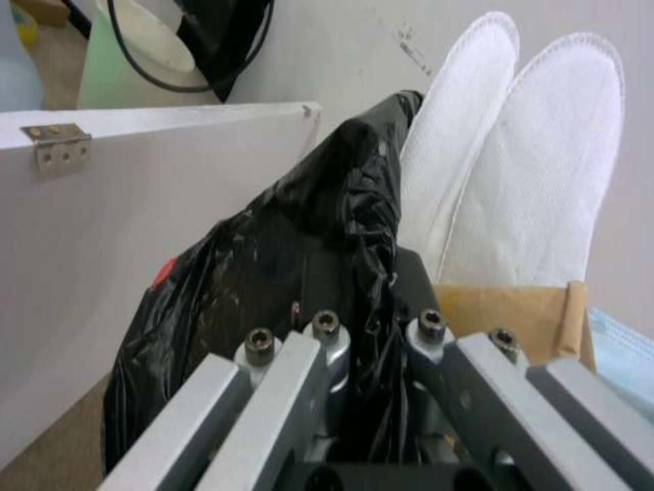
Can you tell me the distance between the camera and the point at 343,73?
39.34 inches

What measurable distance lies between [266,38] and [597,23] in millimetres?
905

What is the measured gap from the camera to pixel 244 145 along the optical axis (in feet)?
1.896

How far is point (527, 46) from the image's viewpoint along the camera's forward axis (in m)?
0.863

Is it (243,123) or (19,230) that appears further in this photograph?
(243,123)

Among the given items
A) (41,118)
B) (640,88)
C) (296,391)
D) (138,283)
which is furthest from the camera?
(640,88)

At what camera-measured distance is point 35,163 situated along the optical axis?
0.788 ft

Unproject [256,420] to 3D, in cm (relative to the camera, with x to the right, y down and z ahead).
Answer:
(-1.4, 2.8, 7.0)

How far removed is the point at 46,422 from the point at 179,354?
1.655 ft

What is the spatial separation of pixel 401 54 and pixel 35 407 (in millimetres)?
984

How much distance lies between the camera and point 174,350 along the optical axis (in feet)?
0.451

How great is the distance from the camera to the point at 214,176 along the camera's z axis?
0.533 meters

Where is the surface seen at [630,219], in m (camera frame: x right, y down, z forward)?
(0.860, -0.051, 0.902)

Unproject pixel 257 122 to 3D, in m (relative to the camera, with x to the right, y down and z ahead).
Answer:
(-0.116, -0.158, 0.574)

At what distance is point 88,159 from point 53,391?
1.013 ft

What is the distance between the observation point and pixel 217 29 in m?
0.998

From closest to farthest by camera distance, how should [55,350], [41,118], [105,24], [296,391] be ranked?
[296,391] < [41,118] < [55,350] < [105,24]

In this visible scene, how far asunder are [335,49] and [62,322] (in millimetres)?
866

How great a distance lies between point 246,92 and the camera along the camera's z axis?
3.566 ft

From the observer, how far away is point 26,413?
41.3cm

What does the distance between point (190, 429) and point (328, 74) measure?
1.032 m

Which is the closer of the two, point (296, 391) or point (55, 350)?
point (296, 391)
